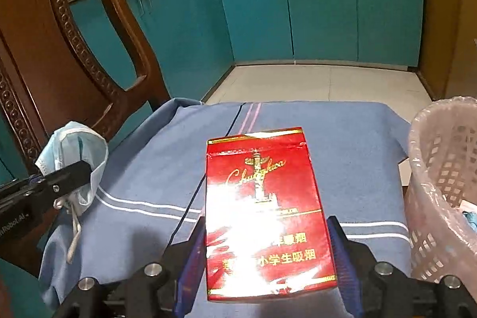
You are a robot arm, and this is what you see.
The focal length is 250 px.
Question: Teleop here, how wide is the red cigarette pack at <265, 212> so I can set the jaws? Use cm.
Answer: 5.3

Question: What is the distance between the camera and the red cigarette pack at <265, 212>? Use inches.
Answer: 4.2

